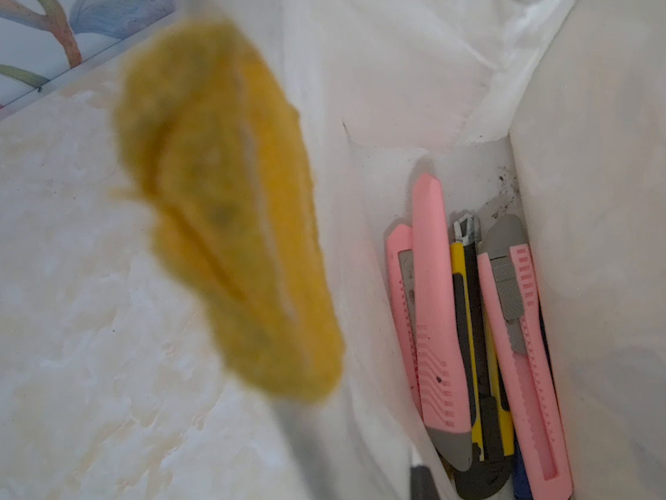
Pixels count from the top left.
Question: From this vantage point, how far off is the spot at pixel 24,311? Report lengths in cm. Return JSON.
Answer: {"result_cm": 32.5}

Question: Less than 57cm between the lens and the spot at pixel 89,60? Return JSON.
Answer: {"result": true}

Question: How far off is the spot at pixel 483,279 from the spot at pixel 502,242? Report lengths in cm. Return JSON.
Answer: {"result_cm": 2.4}

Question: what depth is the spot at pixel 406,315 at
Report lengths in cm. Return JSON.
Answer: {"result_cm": 23.2}

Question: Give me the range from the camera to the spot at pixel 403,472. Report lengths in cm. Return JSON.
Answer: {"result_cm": 8.6}

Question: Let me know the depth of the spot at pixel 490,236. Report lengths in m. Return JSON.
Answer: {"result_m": 0.228}

